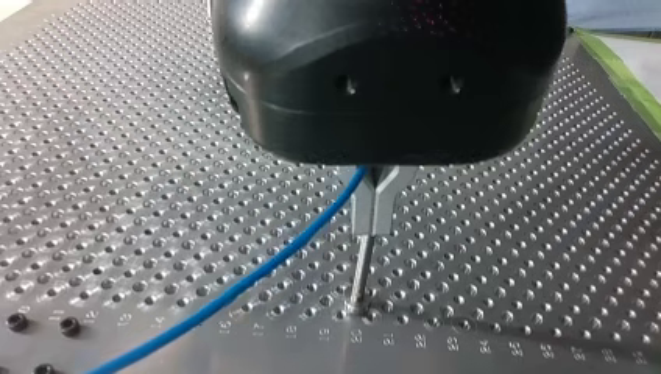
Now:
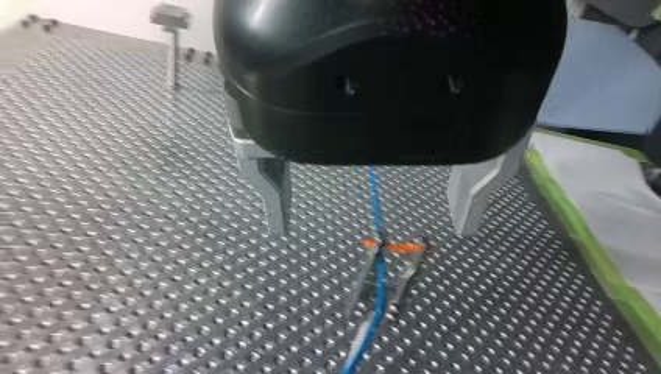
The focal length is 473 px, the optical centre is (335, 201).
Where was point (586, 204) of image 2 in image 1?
out of view
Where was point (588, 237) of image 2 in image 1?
out of view
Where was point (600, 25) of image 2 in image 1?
out of view
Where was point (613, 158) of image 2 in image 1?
out of view
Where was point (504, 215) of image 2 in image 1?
[573, 118]
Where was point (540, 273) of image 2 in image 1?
[616, 172]
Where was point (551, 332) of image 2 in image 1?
[627, 229]
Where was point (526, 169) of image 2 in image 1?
[602, 72]
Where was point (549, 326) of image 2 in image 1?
[626, 223]
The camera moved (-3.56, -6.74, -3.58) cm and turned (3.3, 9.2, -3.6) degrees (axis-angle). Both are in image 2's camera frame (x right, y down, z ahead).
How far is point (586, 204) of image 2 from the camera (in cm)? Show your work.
In image 1: out of view, so can't triangulate
Depth ≈ 71.0 cm
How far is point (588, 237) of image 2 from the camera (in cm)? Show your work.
In image 1: out of view, so can't triangulate
Depth ≈ 63.1 cm
